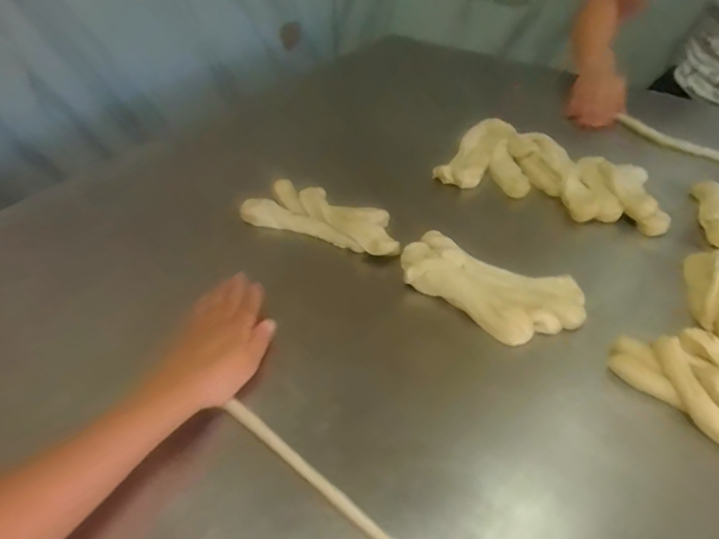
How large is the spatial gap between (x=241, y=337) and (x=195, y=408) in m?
0.08

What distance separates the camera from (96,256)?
0.73m

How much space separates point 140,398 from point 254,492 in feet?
0.40

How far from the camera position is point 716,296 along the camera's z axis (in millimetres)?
565

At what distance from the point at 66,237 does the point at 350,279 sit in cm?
37.2

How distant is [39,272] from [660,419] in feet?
2.38

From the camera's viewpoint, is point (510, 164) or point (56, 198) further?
point (510, 164)

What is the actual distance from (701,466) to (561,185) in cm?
39.5

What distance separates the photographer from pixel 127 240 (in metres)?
0.74

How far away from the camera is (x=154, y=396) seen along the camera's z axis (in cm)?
45.6

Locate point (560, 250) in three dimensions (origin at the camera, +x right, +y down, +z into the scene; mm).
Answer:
(277, -26, 750)

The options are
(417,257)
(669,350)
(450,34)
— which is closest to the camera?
(669,350)

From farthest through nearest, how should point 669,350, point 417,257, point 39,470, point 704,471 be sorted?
point 417,257 → point 669,350 → point 704,471 → point 39,470

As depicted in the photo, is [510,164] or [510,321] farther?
[510,164]

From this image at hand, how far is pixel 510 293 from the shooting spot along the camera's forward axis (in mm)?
582

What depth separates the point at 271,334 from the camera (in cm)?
54.3

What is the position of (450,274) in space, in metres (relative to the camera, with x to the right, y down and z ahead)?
(0.101, 0.006, 0.600)

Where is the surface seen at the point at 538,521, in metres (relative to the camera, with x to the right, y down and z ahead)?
(0.137, 0.192, 0.416)

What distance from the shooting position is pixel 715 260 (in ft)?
1.96

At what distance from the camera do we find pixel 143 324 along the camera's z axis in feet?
2.76

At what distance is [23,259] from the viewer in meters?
0.68

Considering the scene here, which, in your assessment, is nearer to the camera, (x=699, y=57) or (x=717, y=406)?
(x=717, y=406)

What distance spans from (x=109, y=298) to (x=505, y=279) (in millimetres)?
558
